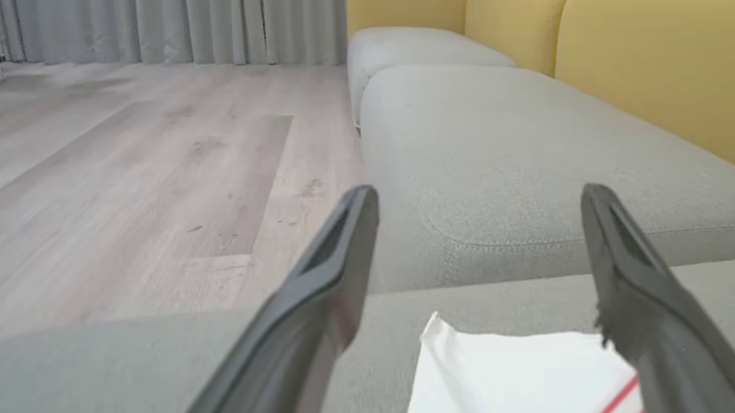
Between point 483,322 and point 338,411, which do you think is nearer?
point 338,411

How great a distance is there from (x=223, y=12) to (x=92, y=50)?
0.819m

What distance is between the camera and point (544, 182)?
0.625m

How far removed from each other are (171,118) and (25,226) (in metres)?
0.991

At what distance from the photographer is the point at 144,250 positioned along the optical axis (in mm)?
1253

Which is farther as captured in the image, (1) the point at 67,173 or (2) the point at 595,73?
(1) the point at 67,173

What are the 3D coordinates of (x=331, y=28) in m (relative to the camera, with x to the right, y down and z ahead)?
(-0.239, -1.205, 3.492)

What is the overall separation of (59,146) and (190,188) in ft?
2.217

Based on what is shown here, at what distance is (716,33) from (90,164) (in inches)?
69.67

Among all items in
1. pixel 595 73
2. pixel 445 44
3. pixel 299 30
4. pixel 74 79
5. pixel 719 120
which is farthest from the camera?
pixel 299 30

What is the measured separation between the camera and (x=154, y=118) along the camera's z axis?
7.481 ft

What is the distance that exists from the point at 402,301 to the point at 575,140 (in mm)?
500

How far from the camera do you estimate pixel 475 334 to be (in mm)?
345

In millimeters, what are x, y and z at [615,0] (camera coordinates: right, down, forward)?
(615, -520, 1156)

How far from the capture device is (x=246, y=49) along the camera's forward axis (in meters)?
3.515

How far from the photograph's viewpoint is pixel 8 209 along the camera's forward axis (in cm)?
147.3

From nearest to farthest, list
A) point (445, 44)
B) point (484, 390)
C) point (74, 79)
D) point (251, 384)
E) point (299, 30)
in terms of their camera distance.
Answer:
1. point (251, 384)
2. point (484, 390)
3. point (445, 44)
4. point (74, 79)
5. point (299, 30)

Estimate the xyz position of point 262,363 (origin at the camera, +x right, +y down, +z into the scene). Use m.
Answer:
(-0.013, 0.020, 0.073)

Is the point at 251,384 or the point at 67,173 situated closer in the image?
the point at 251,384

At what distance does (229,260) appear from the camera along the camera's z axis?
120.1cm

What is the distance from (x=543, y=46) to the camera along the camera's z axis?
62.17 inches

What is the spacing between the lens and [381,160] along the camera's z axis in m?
0.925

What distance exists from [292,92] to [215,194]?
4.477 feet
